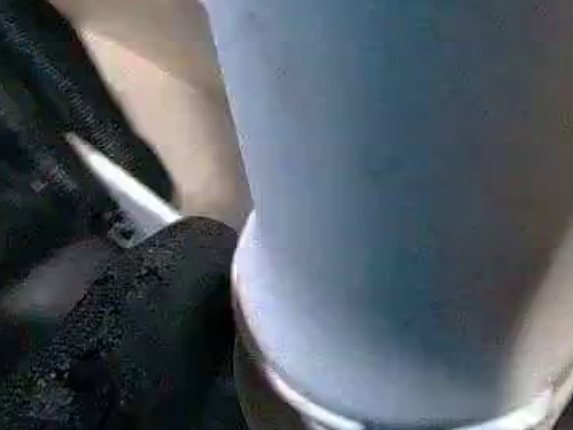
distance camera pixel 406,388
Around 7.8 cm.
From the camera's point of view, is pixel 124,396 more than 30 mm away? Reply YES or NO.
YES
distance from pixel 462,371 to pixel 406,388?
~0.7 cm
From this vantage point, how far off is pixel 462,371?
Pixel 462,371 sits about 7.7 cm away.
